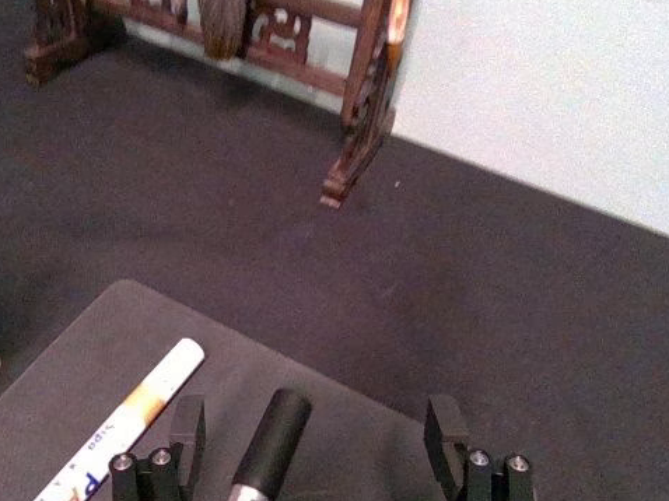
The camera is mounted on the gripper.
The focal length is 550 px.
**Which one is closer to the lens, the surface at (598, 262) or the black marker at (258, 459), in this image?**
the black marker at (258, 459)

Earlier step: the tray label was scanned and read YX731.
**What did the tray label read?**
YX731

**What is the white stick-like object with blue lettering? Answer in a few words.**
A marker pen

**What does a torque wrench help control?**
How tightly a bolt is turned

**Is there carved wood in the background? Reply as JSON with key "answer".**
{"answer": "yes"}

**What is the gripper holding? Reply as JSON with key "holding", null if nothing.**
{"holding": null}

